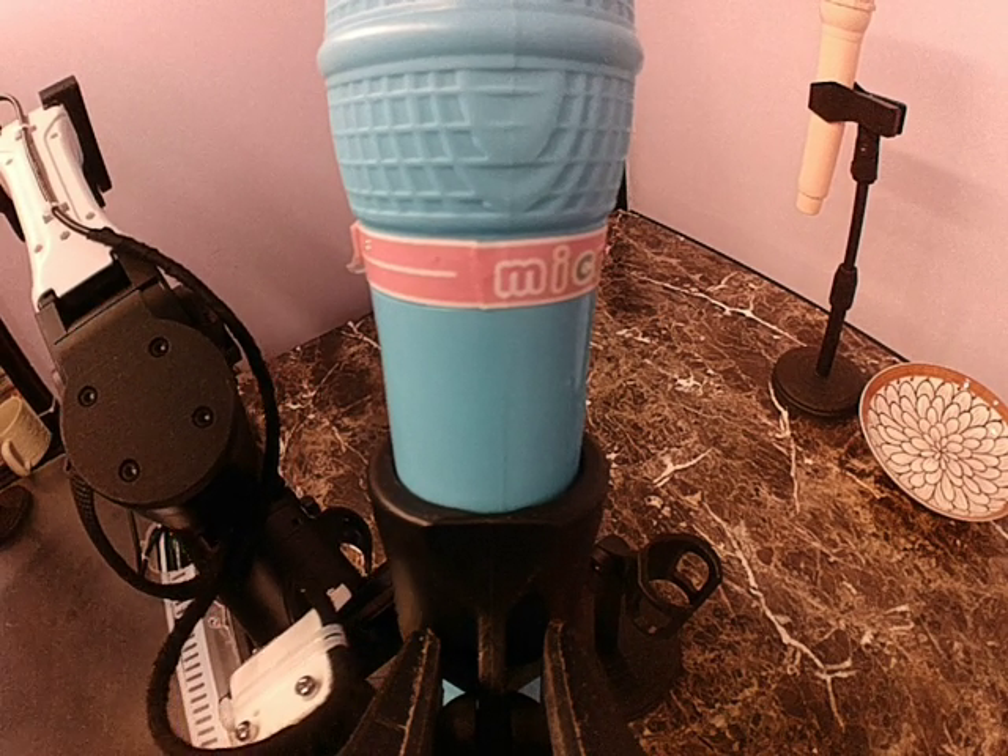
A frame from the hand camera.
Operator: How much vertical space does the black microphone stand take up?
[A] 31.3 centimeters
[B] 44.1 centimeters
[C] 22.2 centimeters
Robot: A
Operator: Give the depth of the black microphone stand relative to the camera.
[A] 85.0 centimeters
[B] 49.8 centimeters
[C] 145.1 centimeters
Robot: B
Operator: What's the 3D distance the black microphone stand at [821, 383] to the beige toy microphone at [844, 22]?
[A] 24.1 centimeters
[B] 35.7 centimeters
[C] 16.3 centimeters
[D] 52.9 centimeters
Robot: B
